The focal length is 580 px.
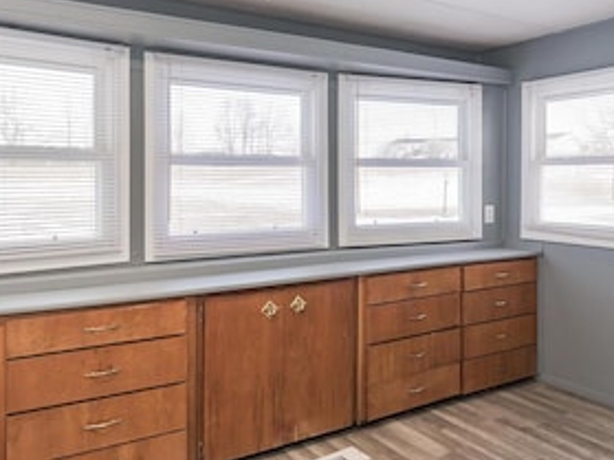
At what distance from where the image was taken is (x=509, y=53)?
4.29 meters

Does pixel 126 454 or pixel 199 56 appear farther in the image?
pixel 199 56

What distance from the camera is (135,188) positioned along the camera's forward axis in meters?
3.20

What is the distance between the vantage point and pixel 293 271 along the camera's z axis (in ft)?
11.0

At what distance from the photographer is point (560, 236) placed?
12.9ft

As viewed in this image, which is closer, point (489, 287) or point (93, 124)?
point (93, 124)

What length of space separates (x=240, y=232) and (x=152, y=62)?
1.06 meters

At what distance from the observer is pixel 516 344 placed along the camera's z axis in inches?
158

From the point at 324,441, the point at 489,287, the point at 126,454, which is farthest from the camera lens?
the point at 489,287

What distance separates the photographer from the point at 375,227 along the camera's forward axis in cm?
401

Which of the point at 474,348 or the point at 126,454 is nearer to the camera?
the point at 126,454

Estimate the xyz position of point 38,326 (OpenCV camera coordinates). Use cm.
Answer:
(-109, 40, 251)

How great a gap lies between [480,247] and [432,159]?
795mm

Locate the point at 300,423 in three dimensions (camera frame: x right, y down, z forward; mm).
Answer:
(-17, 1060, 3193)

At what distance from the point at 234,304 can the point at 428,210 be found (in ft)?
6.06

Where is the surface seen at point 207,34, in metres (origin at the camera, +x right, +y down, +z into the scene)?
(-0.49, -1.00, 3.03)

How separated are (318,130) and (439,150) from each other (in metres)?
1.03

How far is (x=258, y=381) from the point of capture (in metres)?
3.06

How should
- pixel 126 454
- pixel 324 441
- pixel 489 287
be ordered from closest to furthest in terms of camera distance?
pixel 126 454
pixel 324 441
pixel 489 287

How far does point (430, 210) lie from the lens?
4225 millimetres

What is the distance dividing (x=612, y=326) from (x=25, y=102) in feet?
11.8

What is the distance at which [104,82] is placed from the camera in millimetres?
3085

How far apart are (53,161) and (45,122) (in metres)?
0.19
